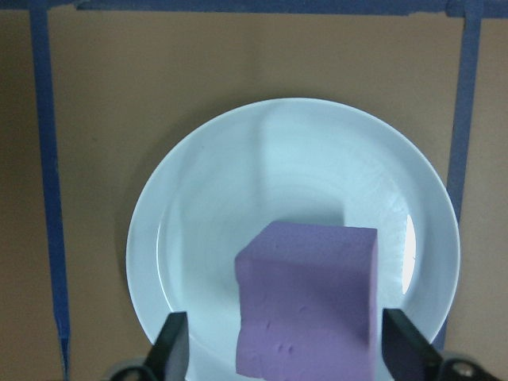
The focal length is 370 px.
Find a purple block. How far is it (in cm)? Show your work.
Pixel: (307, 277)
Edges: (240, 301), (375, 301)
Size in the image = 375 - 240 = 135 px
Actual size ≈ 5.8 cm
Depth = focal length × actual size / size in the image = 370 × 5.8 / 135 = 15.9 cm
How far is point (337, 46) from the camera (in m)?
0.204
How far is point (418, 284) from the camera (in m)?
0.219
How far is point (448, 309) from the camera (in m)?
0.213
